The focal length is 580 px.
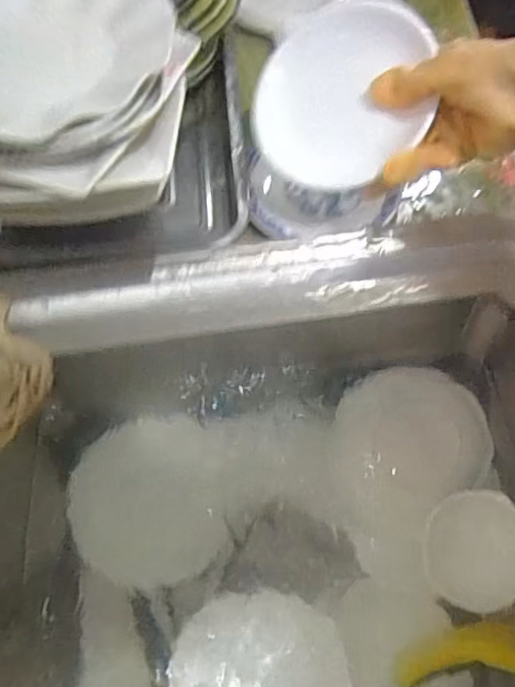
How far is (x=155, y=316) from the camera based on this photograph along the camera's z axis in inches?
18.51

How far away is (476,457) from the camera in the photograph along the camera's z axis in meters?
0.499

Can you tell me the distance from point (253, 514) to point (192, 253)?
228 mm

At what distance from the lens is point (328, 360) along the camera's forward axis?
53.2 centimetres

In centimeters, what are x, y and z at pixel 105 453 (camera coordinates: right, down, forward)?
(-13.1, 9.9, 53.5)

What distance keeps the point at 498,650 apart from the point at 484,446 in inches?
6.55

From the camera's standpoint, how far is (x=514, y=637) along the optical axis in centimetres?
42.4

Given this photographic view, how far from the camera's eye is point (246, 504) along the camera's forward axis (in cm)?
49.9

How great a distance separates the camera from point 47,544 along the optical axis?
1.668ft

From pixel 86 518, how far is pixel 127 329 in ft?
0.583

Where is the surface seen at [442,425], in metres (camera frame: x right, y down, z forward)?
(0.171, 0.076, 0.513)

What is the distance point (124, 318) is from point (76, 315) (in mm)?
37

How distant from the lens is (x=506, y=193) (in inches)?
22.91

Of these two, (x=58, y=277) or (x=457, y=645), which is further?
(x=58, y=277)

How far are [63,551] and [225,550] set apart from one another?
138 mm

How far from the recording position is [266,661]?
1.458 feet

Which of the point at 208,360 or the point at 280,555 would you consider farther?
the point at 208,360

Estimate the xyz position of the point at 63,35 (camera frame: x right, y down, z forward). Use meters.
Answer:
(-0.154, -0.250, 0.509)

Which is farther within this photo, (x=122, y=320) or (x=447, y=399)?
(x=447, y=399)

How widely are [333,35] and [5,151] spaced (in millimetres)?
285

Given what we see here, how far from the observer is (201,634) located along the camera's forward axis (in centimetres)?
45.0
